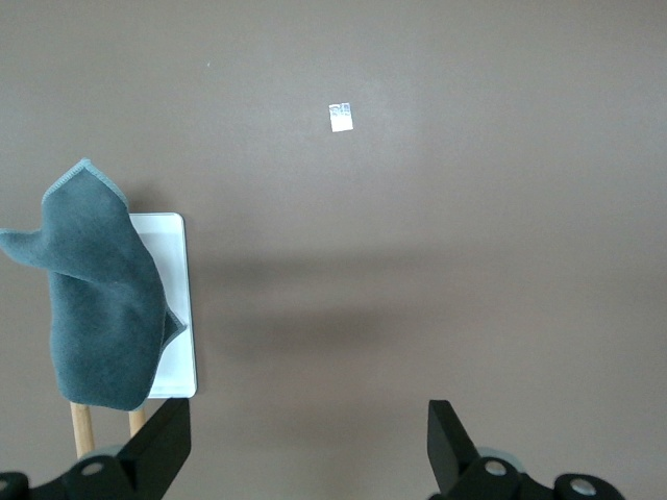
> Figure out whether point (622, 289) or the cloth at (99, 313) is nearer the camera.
The cloth at (99, 313).
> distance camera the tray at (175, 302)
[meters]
0.50 meters.
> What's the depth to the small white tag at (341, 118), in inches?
19 inches.
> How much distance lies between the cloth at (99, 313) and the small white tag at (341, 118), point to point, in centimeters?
32 centimeters.
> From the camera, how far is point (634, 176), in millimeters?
490 millimeters.
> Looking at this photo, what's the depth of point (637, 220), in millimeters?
500 millimeters.
